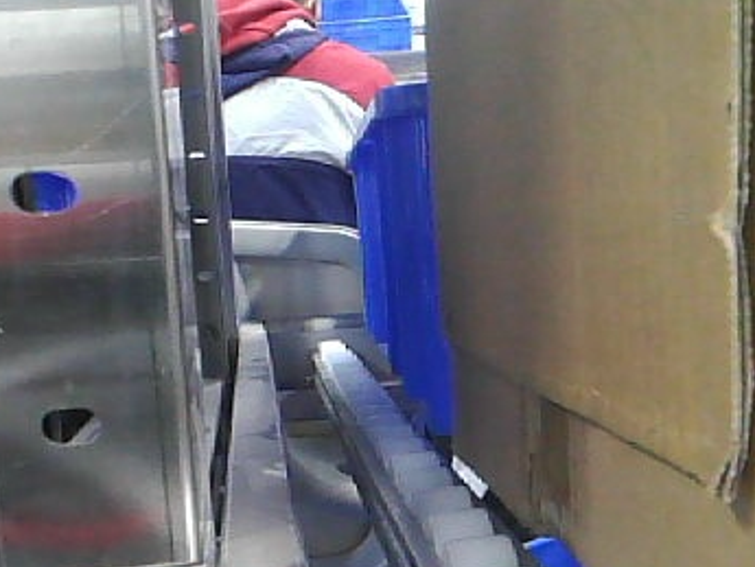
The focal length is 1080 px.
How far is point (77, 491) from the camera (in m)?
0.235
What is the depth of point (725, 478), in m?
0.220
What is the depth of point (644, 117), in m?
0.236
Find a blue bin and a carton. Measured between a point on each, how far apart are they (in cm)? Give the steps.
Blue bin: pixel (392, 180), depth ≈ 61.6 cm
Carton: pixel (703, 130), depth ≈ 20.9 cm
Offset in the image plane ≈ 7.6 cm
Depth offset = 61.6 - 20.9 = 40.7 cm
Total distance = √(offset in the image plane² + depth offset²) = √(7.6² + 40.7²) = 41.4 cm
